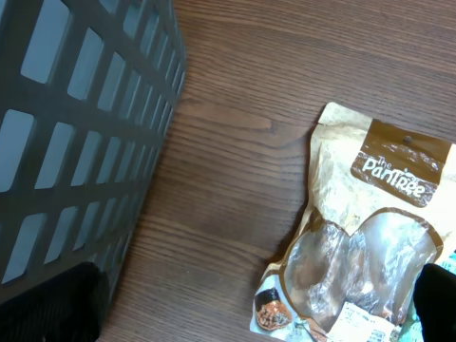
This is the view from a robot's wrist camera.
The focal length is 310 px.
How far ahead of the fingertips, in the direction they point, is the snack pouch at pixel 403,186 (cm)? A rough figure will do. Roughly 16cm ahead of the tips.
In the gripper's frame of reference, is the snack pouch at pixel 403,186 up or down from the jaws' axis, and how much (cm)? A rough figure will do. Go 5cm down.
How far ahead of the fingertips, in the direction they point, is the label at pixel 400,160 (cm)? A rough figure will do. Roughly 17cm ahead of the tips.
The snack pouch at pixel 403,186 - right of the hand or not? yes
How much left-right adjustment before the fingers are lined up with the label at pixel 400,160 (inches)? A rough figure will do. Approximately 5in to the right.
